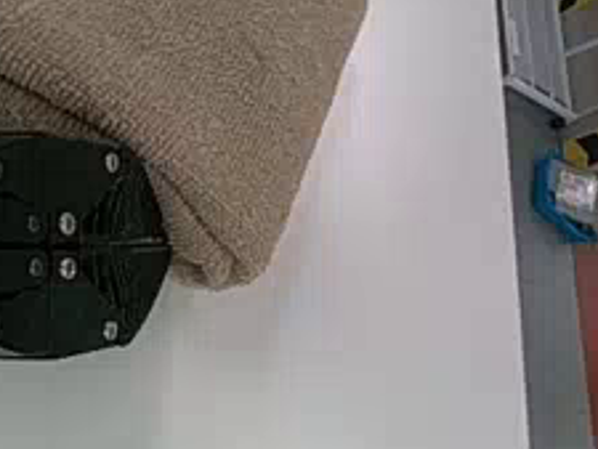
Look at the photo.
From the camera's point of view, which is nearer: pixel [314, 261] or pixel [548, 94]? pixel [314, 261]
Need the farther of pixel [564, 19] and pixel [19, 38] from the camera. pixel [564, 19]
Nearer to camera: pixel [296, 306], or pixel [588, 107]? pixel [296, 306]
